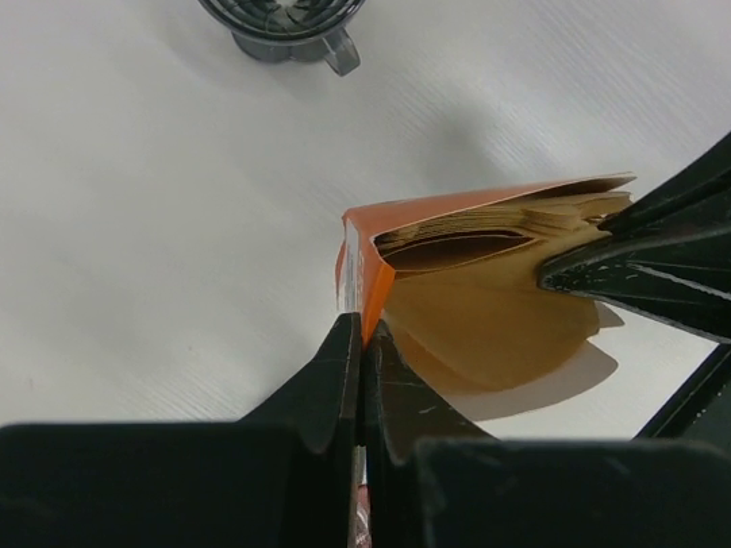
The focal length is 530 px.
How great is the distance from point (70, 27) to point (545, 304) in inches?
13.18

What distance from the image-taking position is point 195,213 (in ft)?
1.175

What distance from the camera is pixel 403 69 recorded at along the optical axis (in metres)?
0.358

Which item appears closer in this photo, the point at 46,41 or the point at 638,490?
the point at 638,490

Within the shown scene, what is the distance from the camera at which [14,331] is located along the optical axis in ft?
1.171

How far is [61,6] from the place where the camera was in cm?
32.8

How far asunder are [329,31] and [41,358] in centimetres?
29.2

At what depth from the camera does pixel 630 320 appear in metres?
0.408

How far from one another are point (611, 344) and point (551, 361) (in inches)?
10.36

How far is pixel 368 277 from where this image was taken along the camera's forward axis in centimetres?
13.0

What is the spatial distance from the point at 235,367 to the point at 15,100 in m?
0.229

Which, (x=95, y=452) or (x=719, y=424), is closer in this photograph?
(x=95, y=452)

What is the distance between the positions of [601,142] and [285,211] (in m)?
0.234

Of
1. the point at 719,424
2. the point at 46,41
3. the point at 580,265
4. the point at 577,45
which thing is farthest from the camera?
the point at 719,424

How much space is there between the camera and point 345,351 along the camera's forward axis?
114 millimetres

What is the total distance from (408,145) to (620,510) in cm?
35.2

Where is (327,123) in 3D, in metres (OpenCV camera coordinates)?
(-0.026, -0.103, 0.359)

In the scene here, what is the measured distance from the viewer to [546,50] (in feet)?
1.204

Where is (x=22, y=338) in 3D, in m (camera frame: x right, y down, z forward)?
(-0.237, 0.044, 0.358)

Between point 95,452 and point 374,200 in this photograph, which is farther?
point 374,200

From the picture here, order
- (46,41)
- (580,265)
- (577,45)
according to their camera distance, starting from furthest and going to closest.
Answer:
(577,45) > (46,41) > (580,265)

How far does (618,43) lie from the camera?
0.372 m

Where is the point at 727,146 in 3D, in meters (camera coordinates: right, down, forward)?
(0.131, -0.046, 0.190)
